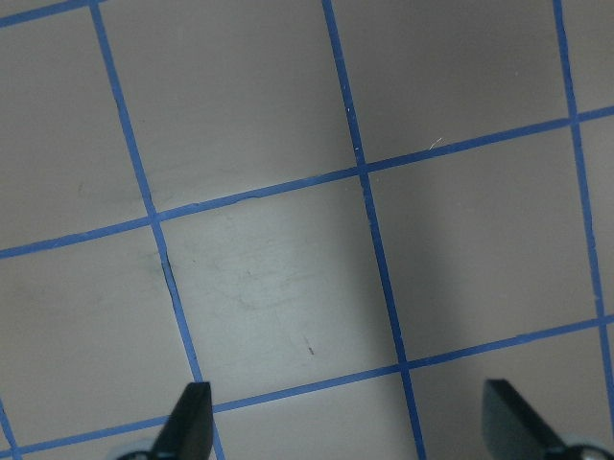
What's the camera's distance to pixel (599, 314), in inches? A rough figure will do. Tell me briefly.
Approximately 21 inches.
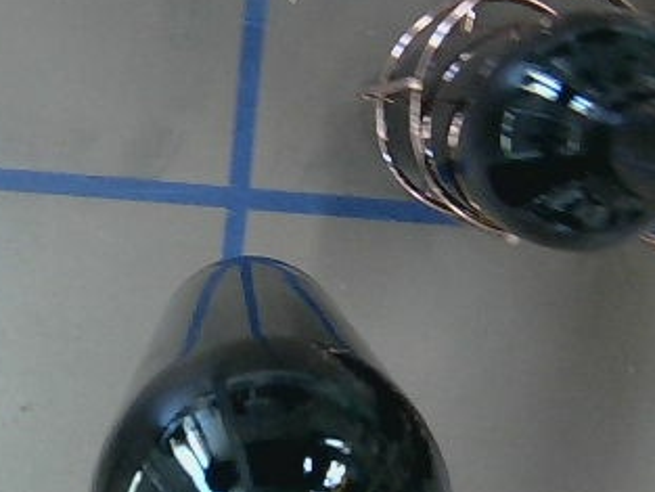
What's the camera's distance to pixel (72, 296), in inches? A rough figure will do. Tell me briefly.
Approximately 17 inches.
